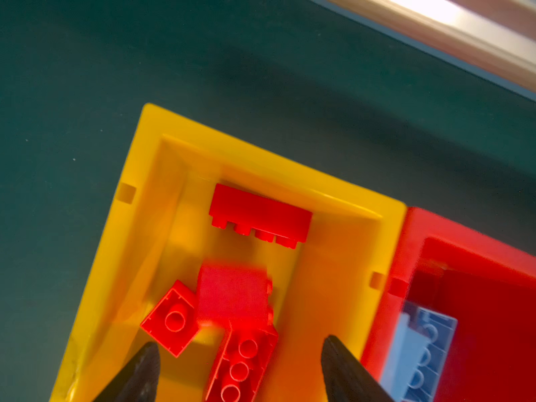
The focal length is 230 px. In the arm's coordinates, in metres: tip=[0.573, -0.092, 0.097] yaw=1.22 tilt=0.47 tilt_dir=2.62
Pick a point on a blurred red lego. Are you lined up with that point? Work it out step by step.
Blurred red lego: pixel (232, 296)
Going straight down, the gripper lands at: (231, 307)
Offset right in the picture ≈ 0.001 m
Offset up in the picture ≈ 0.006 m
Picture right, in the arm's axes = (cos(yaw), sin(yaw)) = (cos(1.22), sin(1.22)) = (0.344, 0.939)
Picture up, in the arm's axes = (-sin(yaw), cos(yaw)) = (-0.939, 0.344)
Move = offset right × picture right + offset up × picture up = 0.001 × (0.344, 0.939) + 0.006 × (-0.939, 0.344) = (-0.005, 0.003) m
Goal = tip + move = (0.573, -0.092) + (-0.005, 0.003) = (0.568, -0.089) m
Distance to move = √((-0.005)² + 0.003²) = 0.006 m
Lined up (within 0.02 m)? 0.006 < 0.02, so yes
